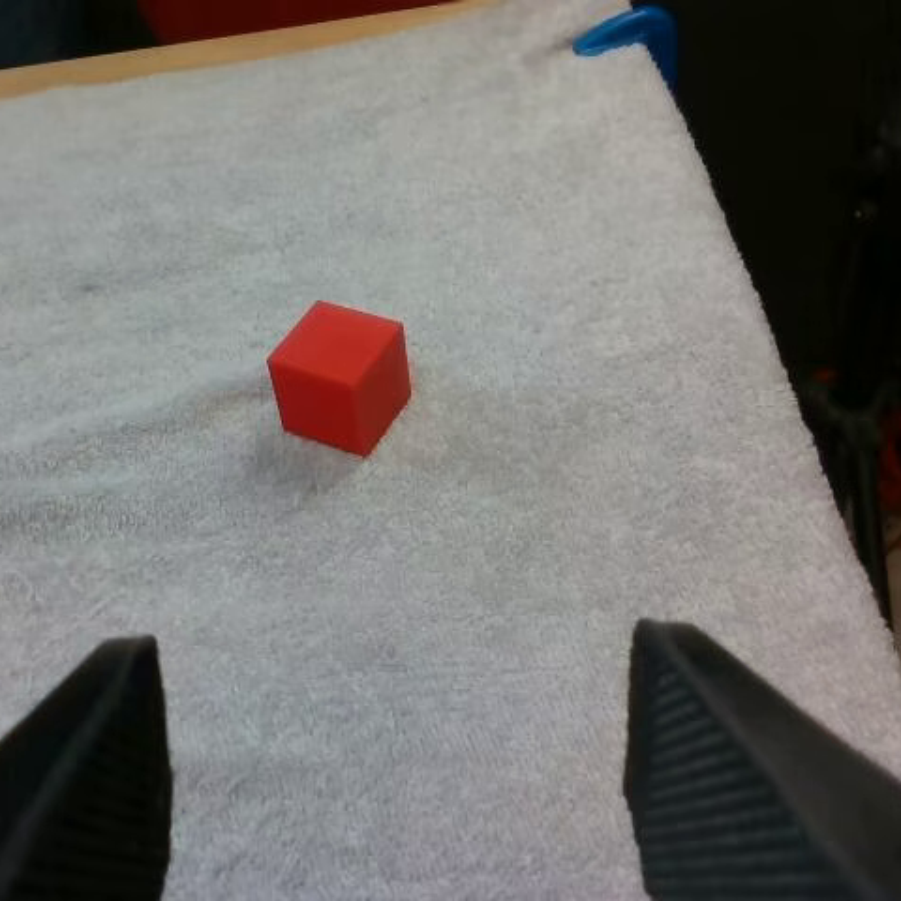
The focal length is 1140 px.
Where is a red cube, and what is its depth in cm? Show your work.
Pixel: (340, 376)
Edge pixels: (318, 441), (360, 311)
Size in the image = sqrt((360 - 318)**2 + (441 - 311)**2) = 137 px
Actual size ~ 5.3 cm
Distance from the camera = focal length * actual size / size in the image = 1140 * 5.3 / 137 = 44.1 cm
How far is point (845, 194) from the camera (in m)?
0.815
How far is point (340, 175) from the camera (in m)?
0.575
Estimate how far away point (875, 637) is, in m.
0.361
